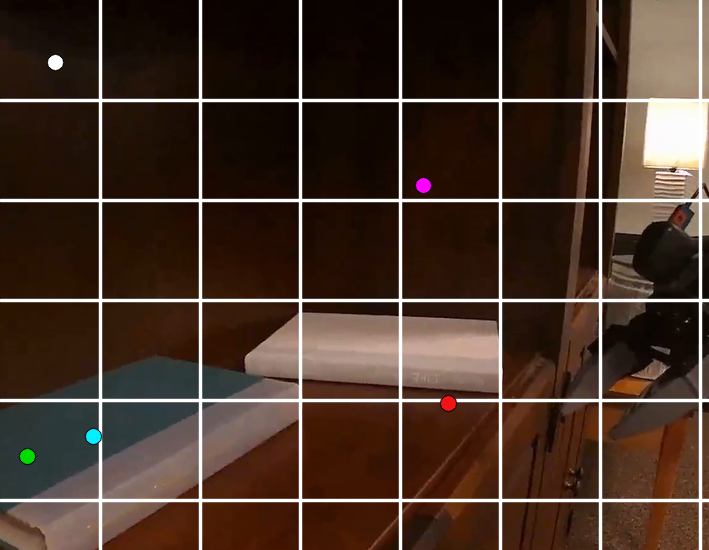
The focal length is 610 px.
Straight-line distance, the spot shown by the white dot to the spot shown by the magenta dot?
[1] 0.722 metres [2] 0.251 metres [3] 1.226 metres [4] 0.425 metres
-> [4]
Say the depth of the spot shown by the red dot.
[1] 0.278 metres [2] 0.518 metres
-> [2]
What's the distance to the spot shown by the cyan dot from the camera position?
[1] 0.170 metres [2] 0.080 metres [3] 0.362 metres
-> [3]
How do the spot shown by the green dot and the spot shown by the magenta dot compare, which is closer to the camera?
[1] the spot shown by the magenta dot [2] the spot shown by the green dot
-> [2]
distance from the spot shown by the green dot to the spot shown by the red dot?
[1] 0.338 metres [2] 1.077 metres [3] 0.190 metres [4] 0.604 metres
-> [1]
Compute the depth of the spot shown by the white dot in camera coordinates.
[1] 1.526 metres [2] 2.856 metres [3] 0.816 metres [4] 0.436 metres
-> [4]
